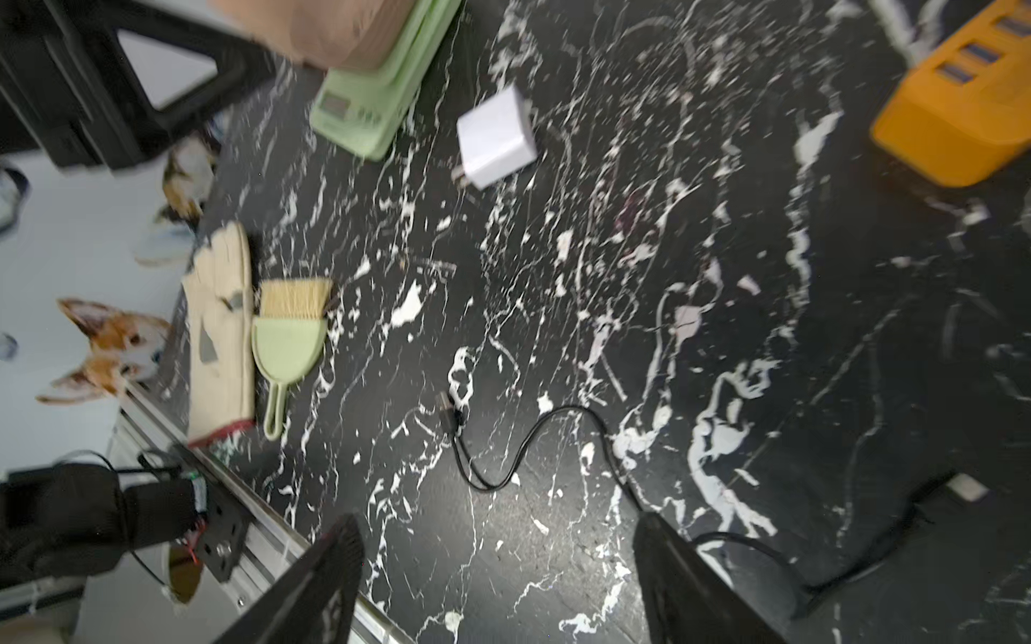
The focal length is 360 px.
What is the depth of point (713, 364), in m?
0.202
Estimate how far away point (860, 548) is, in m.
0.162
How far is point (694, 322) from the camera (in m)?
0.210
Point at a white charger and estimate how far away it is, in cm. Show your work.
Location: (495, 135)
Opposite edges: (461, 155), (529, 119)
Span in the image = sqrt((529 - 461)^2 + (155 - 119)^2) = 77 px
Real span: about 5.7 cm
Distance from the camera = focal length * real span / span in the image = 360 * 5.7 / 77 = 26.6 cm
